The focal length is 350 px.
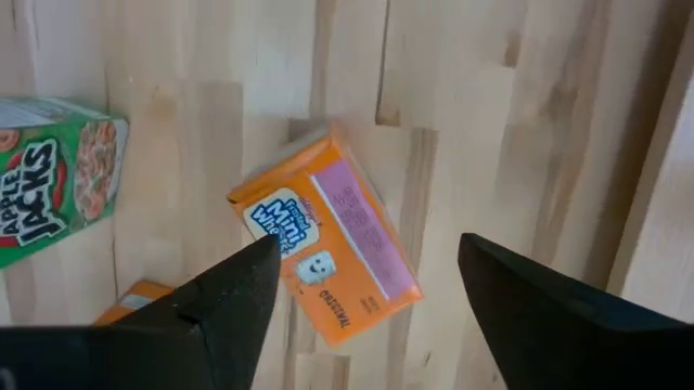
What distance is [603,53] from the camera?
0.225 meters

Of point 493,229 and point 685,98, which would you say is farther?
point 493,229

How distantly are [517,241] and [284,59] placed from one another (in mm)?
206

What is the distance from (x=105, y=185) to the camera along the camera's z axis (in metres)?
0.229

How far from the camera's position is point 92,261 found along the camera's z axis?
0.852 ft

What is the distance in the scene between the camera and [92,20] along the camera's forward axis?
218 millimetres

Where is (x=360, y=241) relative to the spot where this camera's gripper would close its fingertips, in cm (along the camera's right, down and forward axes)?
(-0.4, -0.2, 1.7)

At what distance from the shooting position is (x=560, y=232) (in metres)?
0.255

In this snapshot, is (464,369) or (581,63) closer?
(581,63)

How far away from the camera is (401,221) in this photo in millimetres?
253

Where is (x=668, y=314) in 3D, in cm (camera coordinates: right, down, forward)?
(20.7, 7.7, 22.3)

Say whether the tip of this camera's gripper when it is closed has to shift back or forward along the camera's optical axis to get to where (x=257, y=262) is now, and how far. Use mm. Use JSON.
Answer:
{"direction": "back", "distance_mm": 24}

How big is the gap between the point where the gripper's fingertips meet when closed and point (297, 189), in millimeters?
35

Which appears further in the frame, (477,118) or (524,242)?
(524,242)

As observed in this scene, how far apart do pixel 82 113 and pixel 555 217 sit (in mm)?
315

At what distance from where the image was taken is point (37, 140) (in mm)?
164

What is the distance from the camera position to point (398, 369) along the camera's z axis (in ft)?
0.935

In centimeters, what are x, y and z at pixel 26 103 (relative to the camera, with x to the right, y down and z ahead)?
(-16.8, -4.8, 18.7)

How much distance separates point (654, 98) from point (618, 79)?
2.8cm

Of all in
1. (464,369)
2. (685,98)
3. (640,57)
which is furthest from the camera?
(464,369)

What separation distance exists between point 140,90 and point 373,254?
0.196m

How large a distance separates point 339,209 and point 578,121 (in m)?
0.202

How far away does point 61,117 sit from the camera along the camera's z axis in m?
0.185

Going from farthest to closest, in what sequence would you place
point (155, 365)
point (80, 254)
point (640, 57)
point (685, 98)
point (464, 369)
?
point (464, 369)
point (80, 254)
point (640, 57)
point (685, 98)
point (155, 365)

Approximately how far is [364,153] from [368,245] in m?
0.123

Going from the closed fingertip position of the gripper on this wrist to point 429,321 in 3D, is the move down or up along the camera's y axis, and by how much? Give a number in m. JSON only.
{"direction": "down", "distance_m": 0.080}

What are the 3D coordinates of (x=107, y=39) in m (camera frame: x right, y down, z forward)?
(-0.147, -0.097, 0.221)
